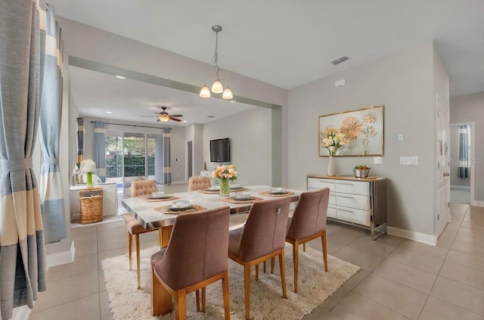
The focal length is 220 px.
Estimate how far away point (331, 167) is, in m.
3.914
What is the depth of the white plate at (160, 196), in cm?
234.8
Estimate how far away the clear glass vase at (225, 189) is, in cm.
253.7
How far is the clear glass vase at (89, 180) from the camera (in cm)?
434.4
